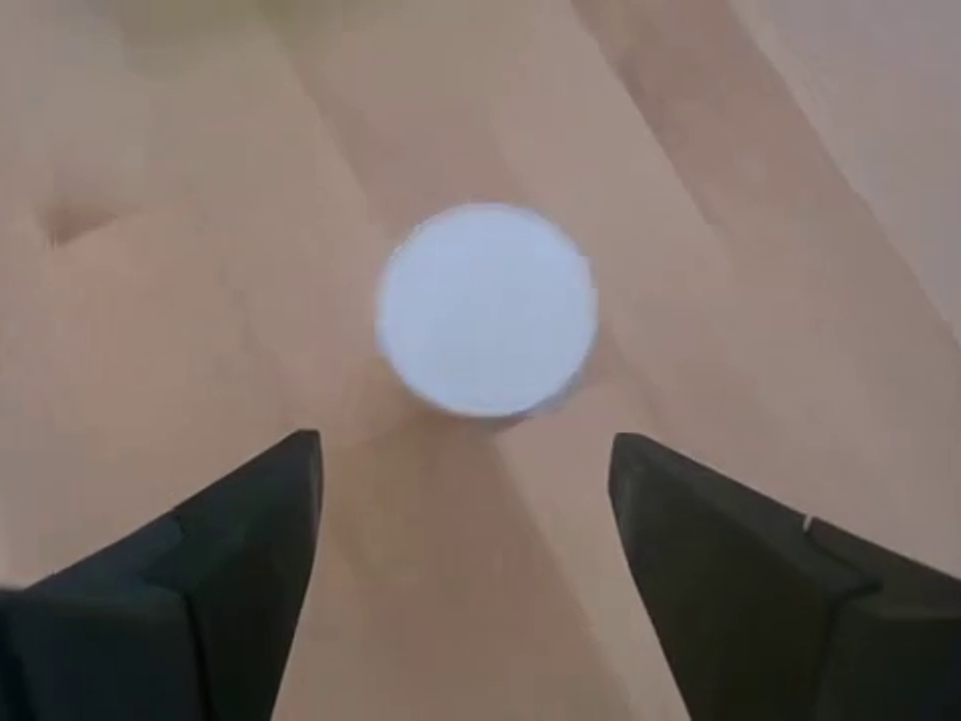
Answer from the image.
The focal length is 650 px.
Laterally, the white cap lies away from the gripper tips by 0.008 m right.
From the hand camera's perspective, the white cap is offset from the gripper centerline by 0.018 m up.
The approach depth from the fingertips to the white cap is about 0.046 m.
